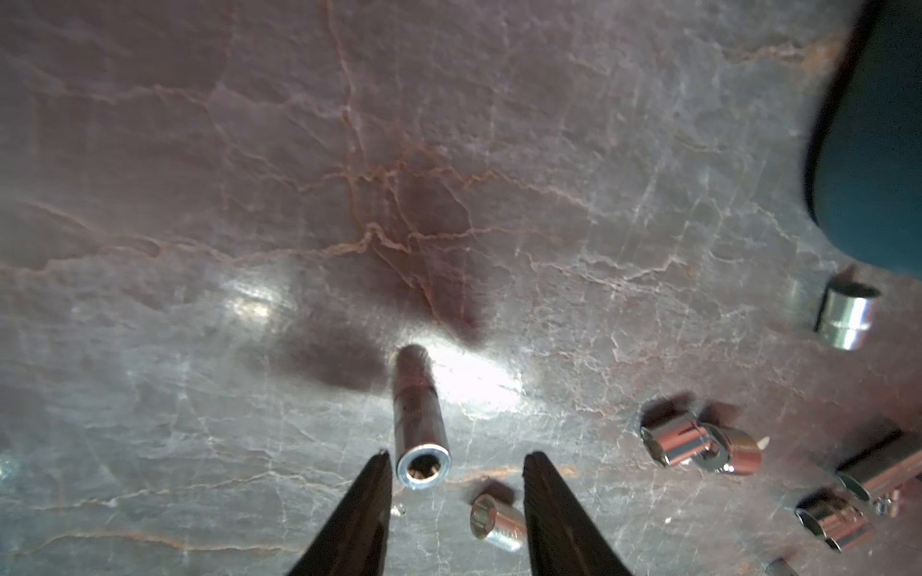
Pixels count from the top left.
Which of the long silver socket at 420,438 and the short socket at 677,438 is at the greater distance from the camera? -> the short socket
